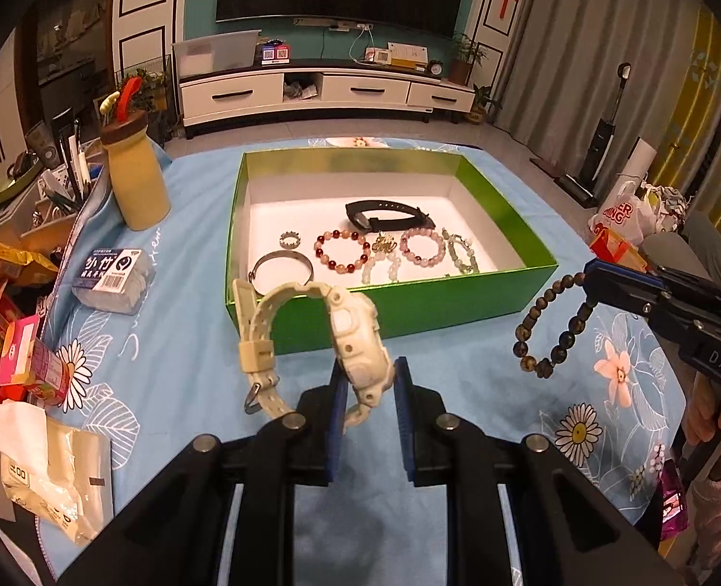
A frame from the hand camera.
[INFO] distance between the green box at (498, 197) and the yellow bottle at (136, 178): 421 mm
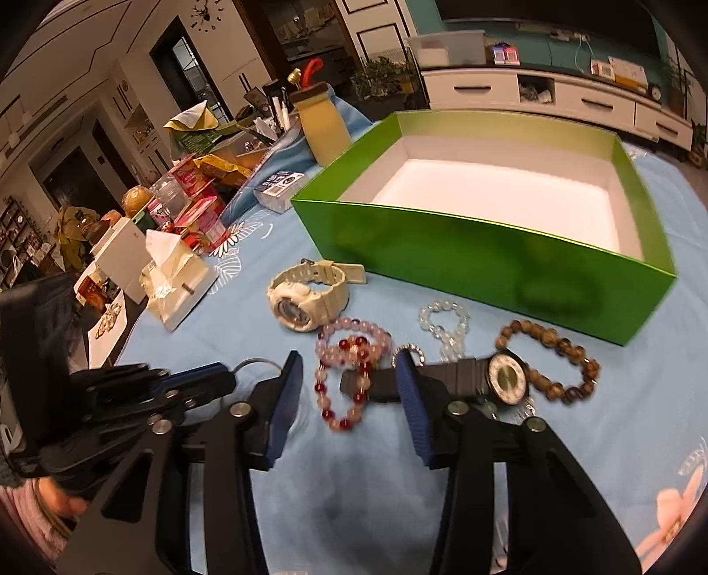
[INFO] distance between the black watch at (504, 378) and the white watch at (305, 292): 142 mm
